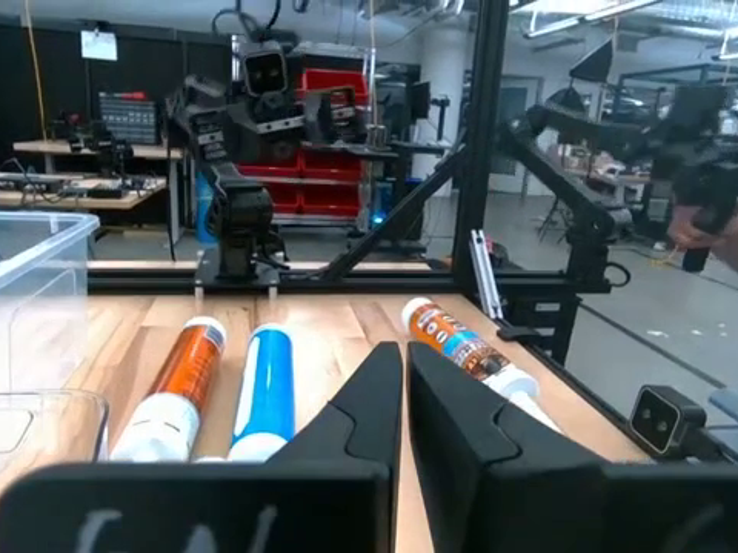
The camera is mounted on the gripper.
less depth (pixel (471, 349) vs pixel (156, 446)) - Pixel (156, 446)
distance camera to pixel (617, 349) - 286.8 centimetres
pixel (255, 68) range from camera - 54.5 centimetres
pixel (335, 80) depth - 420.2 centimetres
